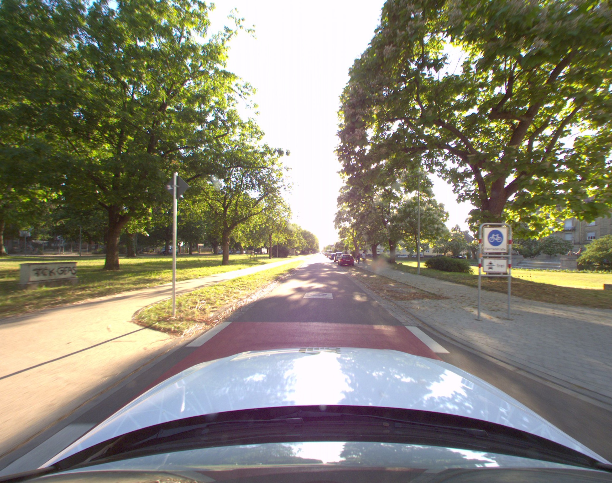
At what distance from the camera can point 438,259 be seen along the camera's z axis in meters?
21.4

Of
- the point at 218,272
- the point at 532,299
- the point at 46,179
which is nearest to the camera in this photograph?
the point at 532,299

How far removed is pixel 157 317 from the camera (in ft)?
17.8

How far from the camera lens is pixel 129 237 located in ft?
239

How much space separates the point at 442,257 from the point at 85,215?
50056 millimetres

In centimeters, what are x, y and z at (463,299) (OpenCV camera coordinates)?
(516, 186, 805)

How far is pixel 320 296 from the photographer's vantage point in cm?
859

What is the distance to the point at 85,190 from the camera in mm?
12697

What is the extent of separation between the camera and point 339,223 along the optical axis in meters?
62.8

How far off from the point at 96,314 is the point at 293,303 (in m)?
4.45

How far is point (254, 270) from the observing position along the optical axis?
19.2 metres

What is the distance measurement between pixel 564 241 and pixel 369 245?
56.9 meters

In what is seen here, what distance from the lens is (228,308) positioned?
676cm

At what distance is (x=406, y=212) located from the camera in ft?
71.0

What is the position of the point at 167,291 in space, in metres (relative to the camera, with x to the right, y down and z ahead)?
(-4.51, 1.65, 8.49)

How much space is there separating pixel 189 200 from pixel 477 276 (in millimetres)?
17953

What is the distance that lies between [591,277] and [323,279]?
34.7 m

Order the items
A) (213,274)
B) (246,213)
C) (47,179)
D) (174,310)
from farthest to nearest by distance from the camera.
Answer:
(246,213) → (213,274) → (47,179) → (174,310)

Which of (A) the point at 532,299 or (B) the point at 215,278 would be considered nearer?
(A) the point at 532,299

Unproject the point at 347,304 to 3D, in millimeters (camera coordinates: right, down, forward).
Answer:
(1219, 1815, 7290)

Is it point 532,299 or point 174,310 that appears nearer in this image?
point 174,310

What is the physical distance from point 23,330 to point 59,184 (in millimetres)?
7301

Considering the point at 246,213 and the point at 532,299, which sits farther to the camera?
the point at 246,213
